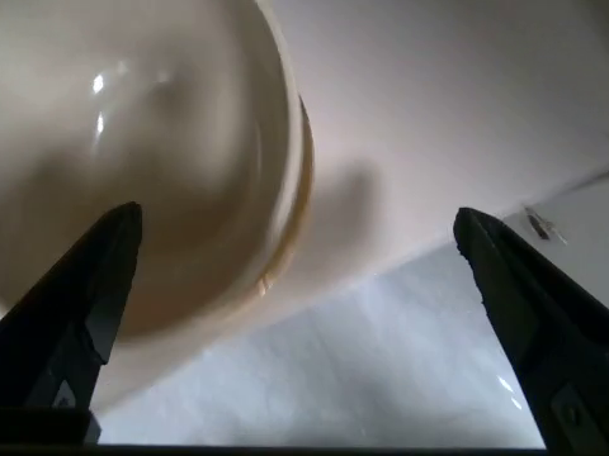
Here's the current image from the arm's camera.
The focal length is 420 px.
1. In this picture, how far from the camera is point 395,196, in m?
0.180 metres.
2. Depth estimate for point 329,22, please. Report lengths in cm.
The depth is 19.1 centimetres.
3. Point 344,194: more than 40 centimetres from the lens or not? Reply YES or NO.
NO
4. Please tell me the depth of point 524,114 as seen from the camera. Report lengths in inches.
Close to 6.7 inches.
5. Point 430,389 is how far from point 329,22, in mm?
Somewhere around 474 millimetres.
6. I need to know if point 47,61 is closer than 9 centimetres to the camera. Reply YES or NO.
NO
